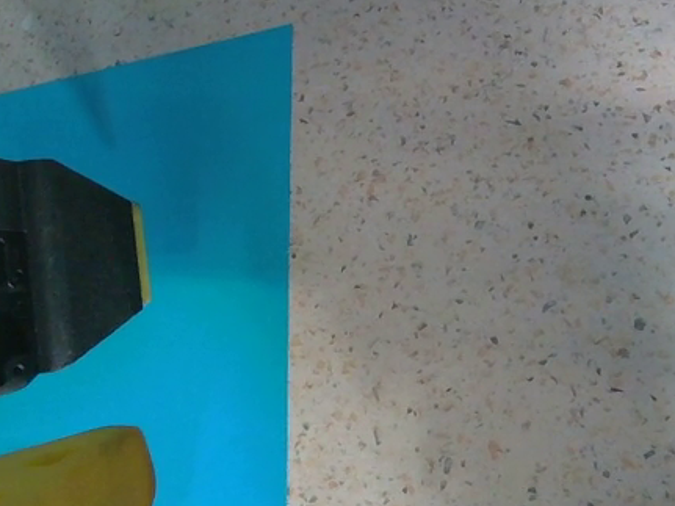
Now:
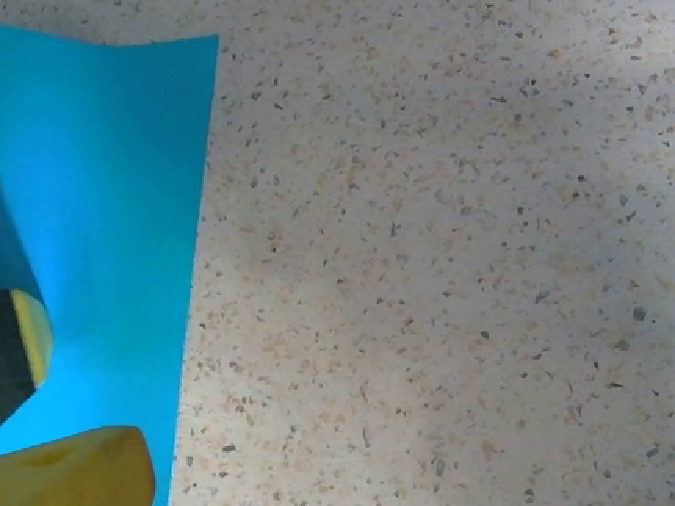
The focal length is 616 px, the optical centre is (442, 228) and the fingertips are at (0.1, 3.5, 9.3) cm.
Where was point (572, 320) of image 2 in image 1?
[577, 328]
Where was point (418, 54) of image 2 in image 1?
[439, 77]
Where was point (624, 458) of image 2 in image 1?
[622, 459]
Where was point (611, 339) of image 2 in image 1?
[613, 347]
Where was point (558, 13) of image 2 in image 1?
[571, 46]
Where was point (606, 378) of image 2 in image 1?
[608, 383]
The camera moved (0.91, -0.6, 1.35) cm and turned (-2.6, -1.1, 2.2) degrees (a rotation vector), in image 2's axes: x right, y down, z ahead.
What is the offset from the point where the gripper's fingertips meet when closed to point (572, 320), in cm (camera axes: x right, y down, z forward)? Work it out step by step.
Same point in image 1: (577, 328)
Lens distortion: small
With the camera's turn undone = (577, 328) rotated by (2.6, 1.1, -2.2) degrees = (592, 294)
Disparity in y = 294 − 320 = -26 px
Pixels from centre = 294 − 228 = 66 px
Depth = (focal length × move down − pixels from centre × move ahead) / disparity = (616 × (-0.6) − 66 × 1.35) / (-26) = (-369.6 − 89.1) / (-26) = -458.7 / (-26) = 17.6 cm
Right of the camera = (x − centre x) × depth / focal length = (572 − 442) × 17.6 / 616 = 3.7 cm
Down from the camera = (y − centre y) × depth / focal length = (320 − 228) × 17.6 / 616 = 2.6 cm
From the fingertips = (right, down, depth) − fingertips = (3.7, 2.6, 17.6) − (0.1, 3.5, 9.3) = (3.6, -0.9, 8.3) cm
Between the fingers? no
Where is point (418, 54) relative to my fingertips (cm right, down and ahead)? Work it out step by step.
Same point in image 1: (439, 77)
Lens distortion: small
With the camera's turn undone = (439, 77) rotated by (2.6, 1.1, -2.2) degrees = (444, 47)
Disparity in x = 444 − 418 = 26 px
Pixels from centre = 444 − 442 = 2 px
Depth = (focal length × move right − pixels from centre × move ahead) / disparity = (616 × 0.91 − 2 × 1.35) / 26 = (560.56 − 2.7) / 26 = 557.86 / 26 = 21.5 cm
Right of the camera = (x − centre x) × depth / focal length = (418 − 442) × 21.5 / 616 = -0.8 cm
Down from the camera = (y − centre y) × depth / focal length = (54 − 228) × 21.5 / 616 = -6.1 cm
From the fingertips = (right, down, depth) − fingertips = (-0.8, -6.1, 21.5) − (0.1, 3.5, 9.3) = (-0.9, -9.6, 12.2) cm
Between the fingers? no
